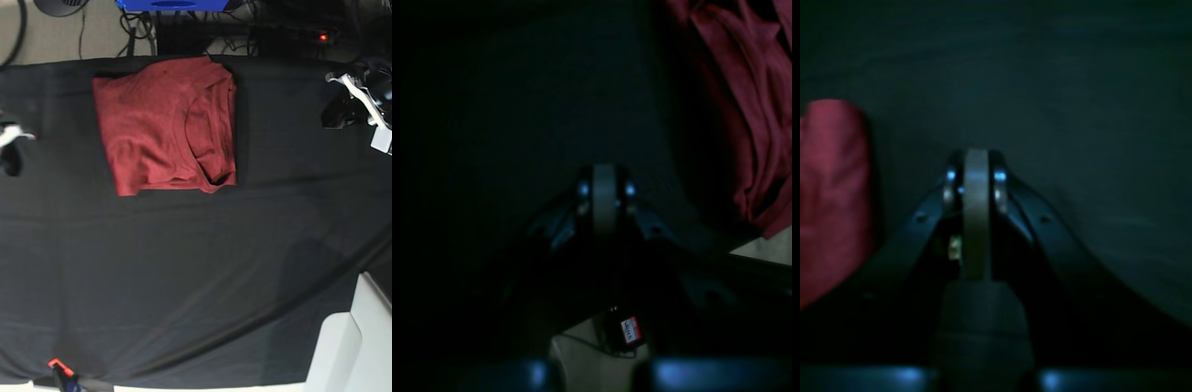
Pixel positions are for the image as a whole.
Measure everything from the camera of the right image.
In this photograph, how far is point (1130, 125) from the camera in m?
0.207

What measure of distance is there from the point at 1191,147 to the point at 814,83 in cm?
31.1

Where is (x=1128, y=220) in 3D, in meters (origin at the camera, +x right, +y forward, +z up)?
(0.088, 0.203, -0.017)

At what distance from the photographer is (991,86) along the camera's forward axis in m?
0.230

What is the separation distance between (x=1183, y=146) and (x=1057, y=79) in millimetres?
96

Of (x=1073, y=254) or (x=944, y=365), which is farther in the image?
(x=944, y=365)

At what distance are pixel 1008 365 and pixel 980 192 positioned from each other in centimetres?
17.1

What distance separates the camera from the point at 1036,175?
21.7cm

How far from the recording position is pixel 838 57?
0.264 metres

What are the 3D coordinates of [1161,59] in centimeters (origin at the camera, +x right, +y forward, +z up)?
(11.2, 20.7, 9.2)

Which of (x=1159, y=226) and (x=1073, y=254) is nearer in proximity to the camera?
(x=1073, y=254)

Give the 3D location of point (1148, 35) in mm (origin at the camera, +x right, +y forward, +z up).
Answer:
(105, 210, 111)

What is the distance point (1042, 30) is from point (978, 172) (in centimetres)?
18.2

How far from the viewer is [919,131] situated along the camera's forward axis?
23.9 cm

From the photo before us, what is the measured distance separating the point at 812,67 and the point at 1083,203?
26.9 centimetres

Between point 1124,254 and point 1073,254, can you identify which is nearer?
point 1073,254

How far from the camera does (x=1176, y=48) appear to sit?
206 mm

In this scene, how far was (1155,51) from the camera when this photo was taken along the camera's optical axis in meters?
0.208

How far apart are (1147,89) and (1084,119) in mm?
45

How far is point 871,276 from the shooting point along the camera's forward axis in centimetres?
6.1

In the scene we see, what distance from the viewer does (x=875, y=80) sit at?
253 mm
